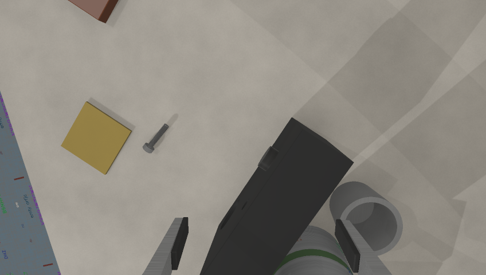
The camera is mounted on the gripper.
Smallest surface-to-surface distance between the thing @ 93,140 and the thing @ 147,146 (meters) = 0.016
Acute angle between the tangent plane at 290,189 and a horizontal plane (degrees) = 0
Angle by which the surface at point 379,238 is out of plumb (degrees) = 2
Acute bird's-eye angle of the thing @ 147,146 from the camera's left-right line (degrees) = 50
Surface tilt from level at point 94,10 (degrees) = 0
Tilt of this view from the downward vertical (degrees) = 9
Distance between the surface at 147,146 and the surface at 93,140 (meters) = 0.051
